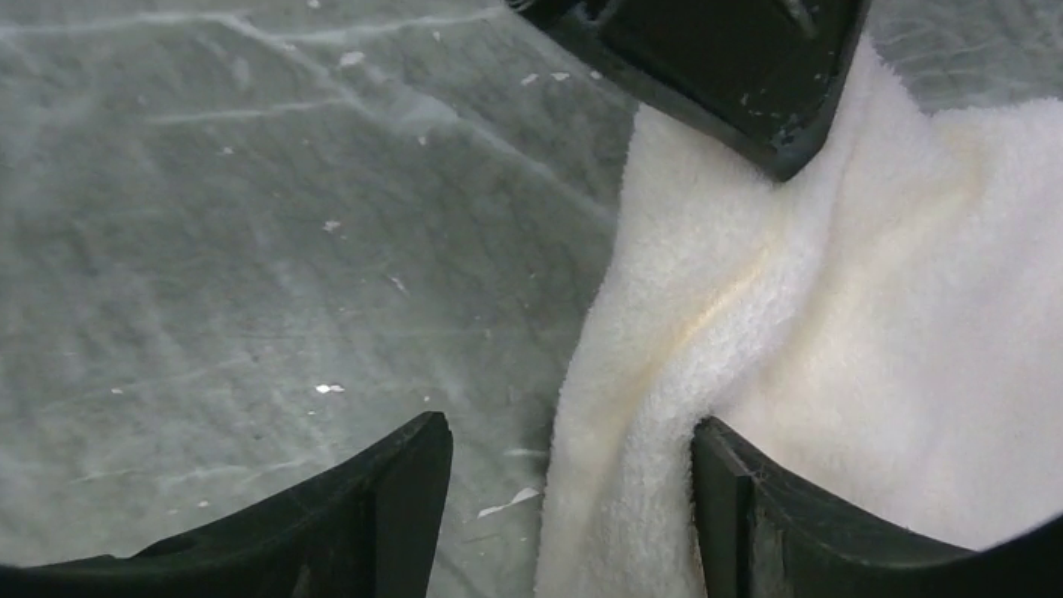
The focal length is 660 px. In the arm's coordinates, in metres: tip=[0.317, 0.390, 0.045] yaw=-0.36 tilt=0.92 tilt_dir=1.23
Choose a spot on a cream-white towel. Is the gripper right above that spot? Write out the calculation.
Cream-white towel: at (997, 292)
Spot straight below the gripper: (569, 428)
Gap right in the picture ≈ 0.106 m
Gap up in the picture ≈ 0.033 m
Picture right, in the arm's axes = (cos(yaw), sin(yaw)) = (cos(-0.36), sin(-0.36)) = (0.936, -0.352)
Picture up, in the arm's axes = (-sin(yaw), cos(yaw)) = (0.352, 0.936)
Move = gap right × picture right + gap up × picture up = 0.106 × (0.936, -0.352) + 0.033 × (0.352, 0.936) = (0.111, -0.006) m
New position = tip + move = (0.317, 0.390) + (0.111, -0.006) = (0.428, 0.384) m
Length of the move = √(0.111² + (-0.006)²) = 0.111 m
Lined up (within 0.02 m)? 0.111 ≥ 0.02, so no
